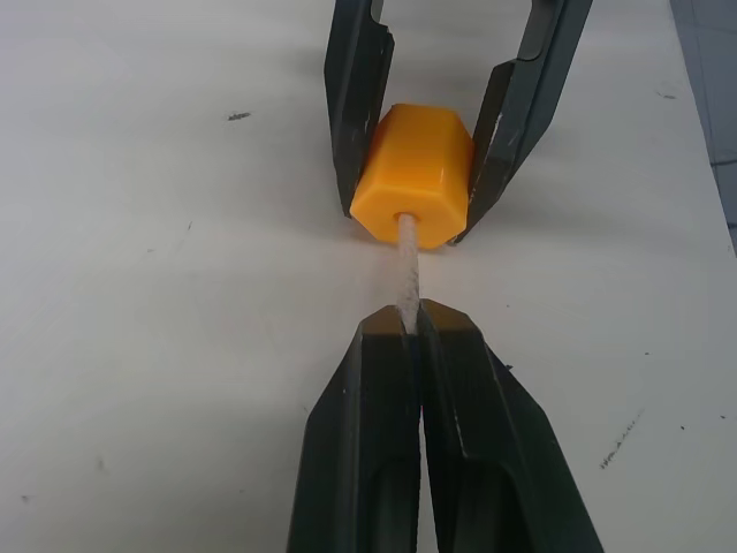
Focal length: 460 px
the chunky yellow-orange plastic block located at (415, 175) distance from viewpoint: 11.3 cm
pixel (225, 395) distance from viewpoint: 11.5 cm
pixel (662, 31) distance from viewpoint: 19.1 cm
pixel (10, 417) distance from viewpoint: 11.3 cm
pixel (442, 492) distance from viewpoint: 6.5 cm
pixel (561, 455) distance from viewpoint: 6.0 cm
